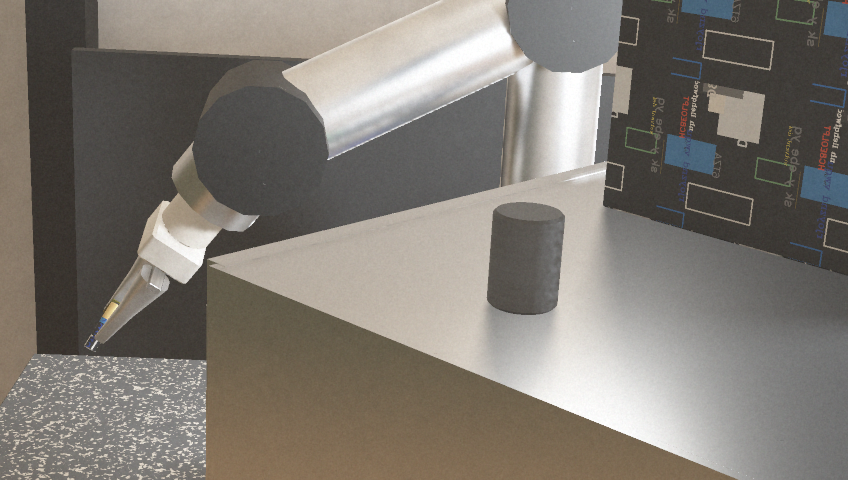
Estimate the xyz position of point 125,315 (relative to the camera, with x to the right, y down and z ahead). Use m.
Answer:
(-0.244, 0.062, 1.103)

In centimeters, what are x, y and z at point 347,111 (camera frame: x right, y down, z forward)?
(-5.9, -9.8, 103.1)

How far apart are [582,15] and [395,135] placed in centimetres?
57.1

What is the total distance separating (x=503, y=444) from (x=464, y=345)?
4.0cm

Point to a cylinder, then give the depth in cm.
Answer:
[525, 258], 47.4 cm

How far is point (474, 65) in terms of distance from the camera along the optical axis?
3.446 feet

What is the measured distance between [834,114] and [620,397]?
0.608ft

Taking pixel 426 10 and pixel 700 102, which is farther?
pixel 426 10

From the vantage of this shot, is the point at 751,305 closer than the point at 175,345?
Yes

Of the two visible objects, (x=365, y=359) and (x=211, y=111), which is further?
(x=211, y=111)

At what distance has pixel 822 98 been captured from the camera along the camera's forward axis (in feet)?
1.763

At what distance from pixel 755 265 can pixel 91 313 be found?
4.020 feet

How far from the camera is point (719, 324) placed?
0.483 metres

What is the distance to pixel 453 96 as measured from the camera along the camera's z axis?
106.5 cm

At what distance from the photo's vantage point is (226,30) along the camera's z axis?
3.262 m

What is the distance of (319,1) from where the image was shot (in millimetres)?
3289

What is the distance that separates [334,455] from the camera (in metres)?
0.484

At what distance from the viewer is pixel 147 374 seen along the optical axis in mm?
1352
